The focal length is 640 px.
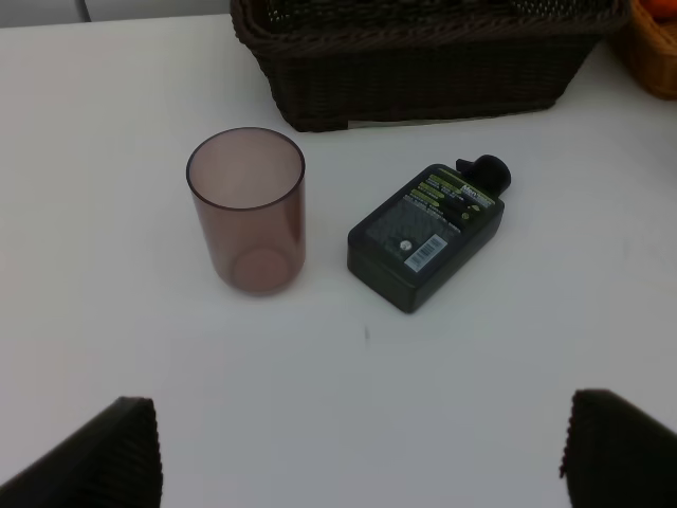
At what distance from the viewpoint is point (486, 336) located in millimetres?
427

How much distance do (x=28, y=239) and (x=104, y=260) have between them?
59 millimetres

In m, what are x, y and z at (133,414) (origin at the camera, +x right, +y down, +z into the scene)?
(-0.036, 0.027, 0.110)

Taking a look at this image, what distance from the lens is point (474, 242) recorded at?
1.451ft

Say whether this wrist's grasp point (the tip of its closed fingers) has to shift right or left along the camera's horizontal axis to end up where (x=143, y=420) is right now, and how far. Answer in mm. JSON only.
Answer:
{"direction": "left", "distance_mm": 38}

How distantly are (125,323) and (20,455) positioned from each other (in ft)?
0.317

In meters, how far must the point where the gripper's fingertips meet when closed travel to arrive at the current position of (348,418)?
0.271

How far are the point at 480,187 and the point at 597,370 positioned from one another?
0.145 metres

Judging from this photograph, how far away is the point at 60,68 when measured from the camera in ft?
1.895

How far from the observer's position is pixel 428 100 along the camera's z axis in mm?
527

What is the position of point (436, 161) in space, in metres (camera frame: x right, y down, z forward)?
(0.076, -0.079, 0.529)

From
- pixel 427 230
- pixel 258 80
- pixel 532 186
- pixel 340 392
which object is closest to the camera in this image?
pixel 340 392

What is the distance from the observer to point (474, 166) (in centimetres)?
48.4

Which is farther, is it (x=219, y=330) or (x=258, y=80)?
(x=258, y=80)

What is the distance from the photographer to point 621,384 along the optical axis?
41.0 cm

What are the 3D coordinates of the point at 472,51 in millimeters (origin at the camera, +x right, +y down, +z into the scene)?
(96, -154, 482)

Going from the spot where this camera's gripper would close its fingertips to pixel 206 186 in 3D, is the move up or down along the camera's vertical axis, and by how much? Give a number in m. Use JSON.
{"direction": "up", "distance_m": 0.073}

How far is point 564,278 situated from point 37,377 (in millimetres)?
354

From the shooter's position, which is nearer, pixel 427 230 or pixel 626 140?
pixel 427 230

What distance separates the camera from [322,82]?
0.489m

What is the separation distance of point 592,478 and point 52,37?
634 millimetres

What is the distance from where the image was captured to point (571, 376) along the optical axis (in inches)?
16.20

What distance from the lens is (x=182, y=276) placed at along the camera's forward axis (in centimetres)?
44.5

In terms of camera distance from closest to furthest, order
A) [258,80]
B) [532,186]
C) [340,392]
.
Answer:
[340,392] → [532,186] → [258,80]

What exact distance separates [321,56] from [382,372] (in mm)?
225

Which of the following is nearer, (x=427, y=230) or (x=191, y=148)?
(x=427, y=230)

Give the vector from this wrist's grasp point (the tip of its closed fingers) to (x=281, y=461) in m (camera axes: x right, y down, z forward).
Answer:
(-0.039, 0.087, 0.245)
